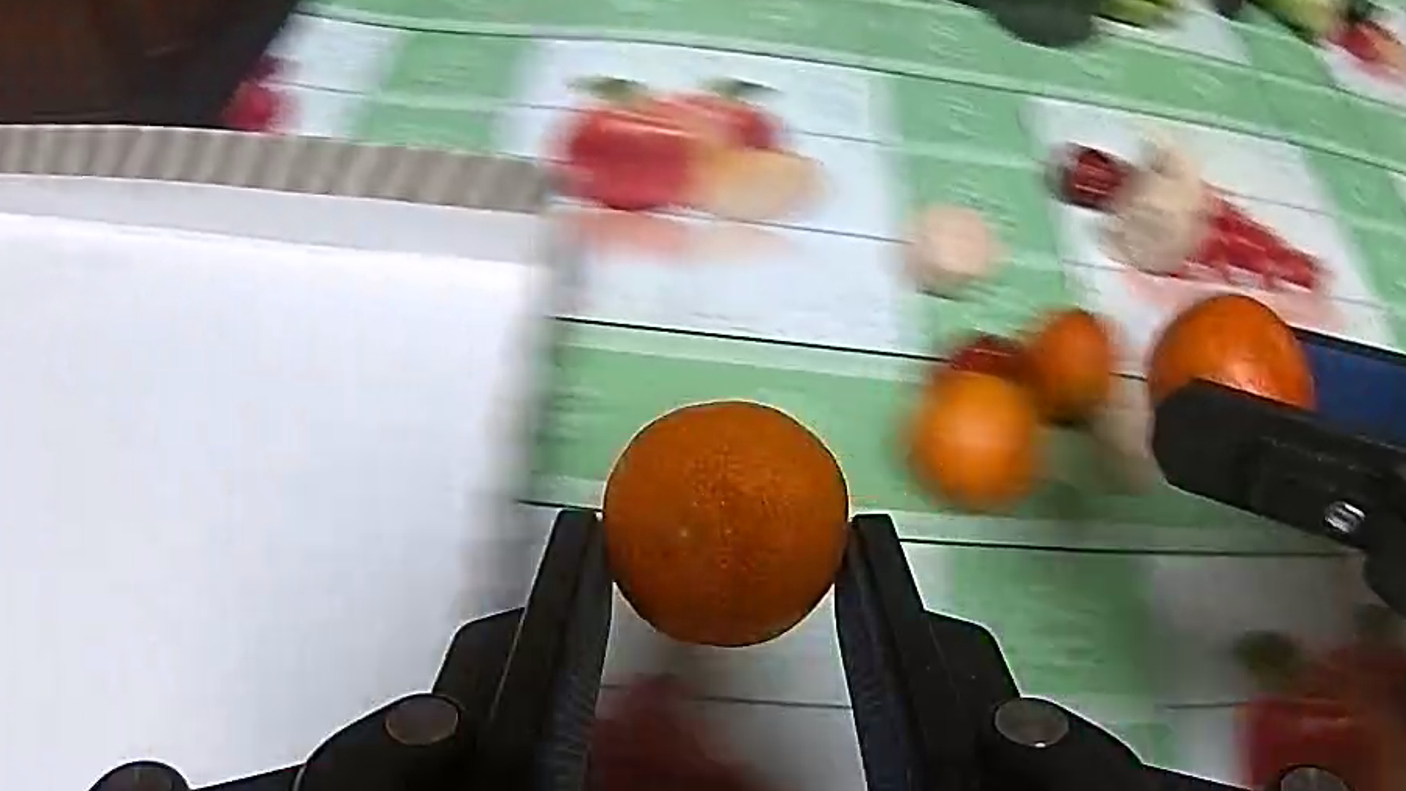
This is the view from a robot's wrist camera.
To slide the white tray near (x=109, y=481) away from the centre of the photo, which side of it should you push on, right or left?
Right.
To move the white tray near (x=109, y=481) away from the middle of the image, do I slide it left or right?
Left.
